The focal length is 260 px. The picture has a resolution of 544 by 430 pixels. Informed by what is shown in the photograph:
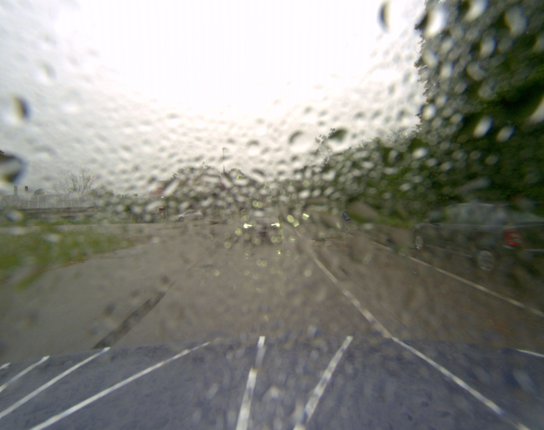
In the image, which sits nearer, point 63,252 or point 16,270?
point 16,270

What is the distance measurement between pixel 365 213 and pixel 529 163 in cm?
1389

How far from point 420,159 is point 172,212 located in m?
32.0

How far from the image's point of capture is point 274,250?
977cm

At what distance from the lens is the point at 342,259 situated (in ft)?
25.6

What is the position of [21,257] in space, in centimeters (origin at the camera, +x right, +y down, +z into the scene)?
(-720, 120, 722)

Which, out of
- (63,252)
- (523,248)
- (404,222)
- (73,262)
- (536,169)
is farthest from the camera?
(404,222)

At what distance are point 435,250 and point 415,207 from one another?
1029cm

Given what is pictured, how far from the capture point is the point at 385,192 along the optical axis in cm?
1993

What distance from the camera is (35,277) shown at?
19.2ft

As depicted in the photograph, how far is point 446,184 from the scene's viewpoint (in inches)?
531

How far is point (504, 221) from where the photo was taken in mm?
5400

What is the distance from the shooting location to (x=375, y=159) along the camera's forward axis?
2371 centimetres

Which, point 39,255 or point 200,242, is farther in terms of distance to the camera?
point 200,242

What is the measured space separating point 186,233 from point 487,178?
16481 mm

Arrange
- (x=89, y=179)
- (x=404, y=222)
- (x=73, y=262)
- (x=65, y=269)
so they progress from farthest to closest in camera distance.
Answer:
1. (x=89, y=179)
2. (x=404, y=222)
3. (x=73, y=262)
4. (x=65, y=269)

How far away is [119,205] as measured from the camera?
110 ft

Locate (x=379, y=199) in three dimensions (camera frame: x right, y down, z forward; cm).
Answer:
(816, -123, 1991)

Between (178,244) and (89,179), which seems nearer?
(178,244)

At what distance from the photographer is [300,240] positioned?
1225 cm

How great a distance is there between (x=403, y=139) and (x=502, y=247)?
23.6 m

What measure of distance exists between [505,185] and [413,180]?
430 cm

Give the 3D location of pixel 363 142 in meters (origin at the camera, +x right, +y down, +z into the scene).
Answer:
(9.63, -7.74, 27.53)
